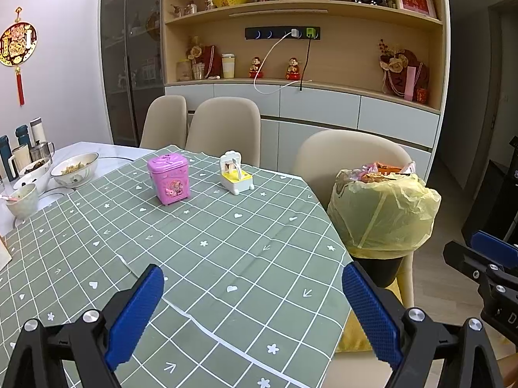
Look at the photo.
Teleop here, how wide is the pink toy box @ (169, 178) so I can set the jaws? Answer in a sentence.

The pink toy box @ (169, 178) has a width of 3.1 inches.

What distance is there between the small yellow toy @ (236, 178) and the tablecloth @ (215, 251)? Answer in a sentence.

The actual distance between the small yellow toy @ (236, 178) and the tablecloth @ (215, 251) is close to 8.3 inches.

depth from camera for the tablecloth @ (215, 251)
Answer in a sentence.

Looking through the camera, the tablecloth @ (215, 251) is about 15.4 inches away.

